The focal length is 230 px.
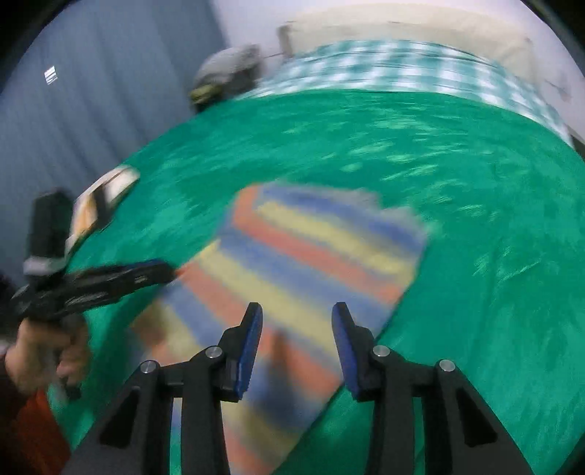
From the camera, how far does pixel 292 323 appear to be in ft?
0.55

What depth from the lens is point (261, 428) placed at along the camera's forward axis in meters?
0.12

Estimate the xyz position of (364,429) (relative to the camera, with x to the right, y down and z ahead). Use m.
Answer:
(0.045, 0.116, 0.104)

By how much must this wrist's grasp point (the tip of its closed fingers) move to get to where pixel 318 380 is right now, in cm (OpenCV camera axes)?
(1.5, 5.3, 0.4)

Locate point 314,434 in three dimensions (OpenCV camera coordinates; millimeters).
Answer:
(13, 121, 109)

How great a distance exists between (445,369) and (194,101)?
2.23 metres

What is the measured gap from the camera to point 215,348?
0.255 feet

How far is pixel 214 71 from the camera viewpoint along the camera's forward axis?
1.46 meters

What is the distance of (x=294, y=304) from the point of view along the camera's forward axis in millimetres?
176

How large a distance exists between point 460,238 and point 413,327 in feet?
0.33

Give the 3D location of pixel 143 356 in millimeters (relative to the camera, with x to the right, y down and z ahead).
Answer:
(-155, 111, 173)

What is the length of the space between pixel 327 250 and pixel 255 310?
10.6 centimetres

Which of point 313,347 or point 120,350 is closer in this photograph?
point 313,347

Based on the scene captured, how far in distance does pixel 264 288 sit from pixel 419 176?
8.96 inches

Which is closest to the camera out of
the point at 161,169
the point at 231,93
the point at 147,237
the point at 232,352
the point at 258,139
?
the point at 232,352

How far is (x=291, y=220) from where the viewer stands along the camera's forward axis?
0.791 ft

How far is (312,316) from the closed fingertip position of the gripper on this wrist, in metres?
0.04

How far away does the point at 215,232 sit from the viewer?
27.1cm

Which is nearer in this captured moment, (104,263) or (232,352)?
(232,352)

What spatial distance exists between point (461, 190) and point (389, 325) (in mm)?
190

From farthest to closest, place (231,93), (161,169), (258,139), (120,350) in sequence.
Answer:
(231,93) > (161,169) > (258,139) > (120,350)

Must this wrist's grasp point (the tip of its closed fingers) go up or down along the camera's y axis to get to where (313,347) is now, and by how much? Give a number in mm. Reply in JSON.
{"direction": "down", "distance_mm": 34}

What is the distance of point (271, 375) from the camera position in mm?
142

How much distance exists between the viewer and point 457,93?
0.49m

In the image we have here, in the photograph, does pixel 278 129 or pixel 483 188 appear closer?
pixel 483 188

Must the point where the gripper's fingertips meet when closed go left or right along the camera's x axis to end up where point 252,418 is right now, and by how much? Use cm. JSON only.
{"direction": "left", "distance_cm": 3.1}

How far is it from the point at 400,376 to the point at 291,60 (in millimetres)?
1758
